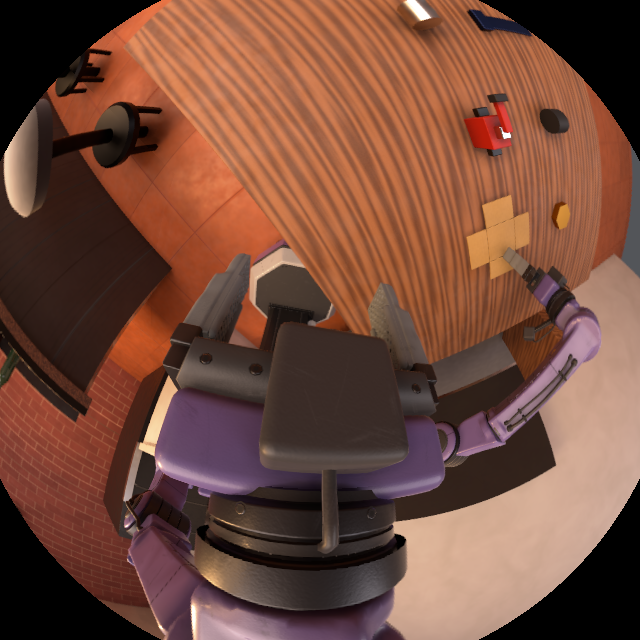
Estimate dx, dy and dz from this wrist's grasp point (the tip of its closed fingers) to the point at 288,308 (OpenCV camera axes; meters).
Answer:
(-0.161, -0.034, 0.970)

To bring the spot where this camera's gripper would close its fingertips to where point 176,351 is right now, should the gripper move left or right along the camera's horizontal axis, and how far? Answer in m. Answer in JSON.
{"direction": "left", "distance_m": 0.054}

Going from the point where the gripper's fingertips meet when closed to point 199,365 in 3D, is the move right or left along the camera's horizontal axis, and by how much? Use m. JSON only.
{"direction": "left", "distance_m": 0.035}

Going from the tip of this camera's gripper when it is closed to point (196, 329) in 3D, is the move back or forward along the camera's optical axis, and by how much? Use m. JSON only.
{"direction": "back", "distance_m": 0.074}

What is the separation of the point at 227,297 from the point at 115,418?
3.684m

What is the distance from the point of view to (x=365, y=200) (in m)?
0.293

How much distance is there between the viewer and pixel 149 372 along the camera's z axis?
88.03 inches

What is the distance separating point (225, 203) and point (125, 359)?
2724 mm

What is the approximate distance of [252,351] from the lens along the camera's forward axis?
0.072 meters

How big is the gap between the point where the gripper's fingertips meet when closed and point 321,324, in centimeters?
140.6

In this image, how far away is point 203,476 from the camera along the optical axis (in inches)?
1.54

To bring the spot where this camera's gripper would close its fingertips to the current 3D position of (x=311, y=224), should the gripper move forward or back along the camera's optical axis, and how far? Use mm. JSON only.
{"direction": "forward", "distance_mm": 168}

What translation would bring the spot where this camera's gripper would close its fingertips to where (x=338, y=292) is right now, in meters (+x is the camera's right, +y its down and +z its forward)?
(0.041, -0.027, 0.260)

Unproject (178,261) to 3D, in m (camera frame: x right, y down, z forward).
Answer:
(-0.944, -0.390, 1.184)

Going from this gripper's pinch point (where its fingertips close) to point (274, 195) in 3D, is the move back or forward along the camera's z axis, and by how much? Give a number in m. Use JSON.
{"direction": "forward", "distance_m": 0.133}

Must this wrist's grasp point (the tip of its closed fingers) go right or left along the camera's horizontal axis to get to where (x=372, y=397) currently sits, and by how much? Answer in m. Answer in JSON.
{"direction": "right", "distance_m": 0.016}

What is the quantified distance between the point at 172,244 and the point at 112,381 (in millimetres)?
2734

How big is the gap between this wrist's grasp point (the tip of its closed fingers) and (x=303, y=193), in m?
0.213

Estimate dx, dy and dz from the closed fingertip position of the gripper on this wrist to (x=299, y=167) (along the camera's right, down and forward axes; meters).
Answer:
(-0.025, -0.196, 0.104)

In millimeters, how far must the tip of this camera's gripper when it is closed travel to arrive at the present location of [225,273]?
65
